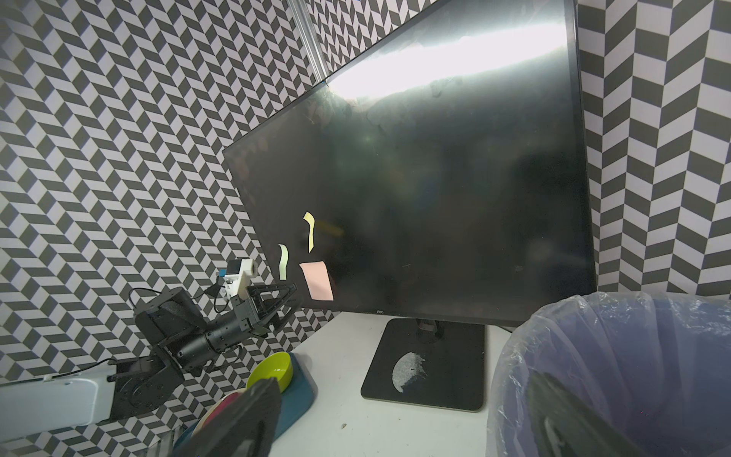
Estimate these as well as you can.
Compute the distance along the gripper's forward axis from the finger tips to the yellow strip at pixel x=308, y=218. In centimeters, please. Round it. 35
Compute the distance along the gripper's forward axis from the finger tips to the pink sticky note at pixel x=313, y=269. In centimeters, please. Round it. 35
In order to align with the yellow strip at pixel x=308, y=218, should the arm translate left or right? left
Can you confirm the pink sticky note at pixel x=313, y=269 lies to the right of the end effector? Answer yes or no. No.
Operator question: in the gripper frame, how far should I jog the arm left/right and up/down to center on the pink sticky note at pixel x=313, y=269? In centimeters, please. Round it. left: 14, down: 18
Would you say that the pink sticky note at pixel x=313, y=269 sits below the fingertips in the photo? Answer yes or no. No.
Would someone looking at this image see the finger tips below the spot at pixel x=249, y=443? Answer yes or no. No.
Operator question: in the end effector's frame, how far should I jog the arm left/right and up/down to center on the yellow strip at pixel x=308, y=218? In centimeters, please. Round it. left: 13, down: 9
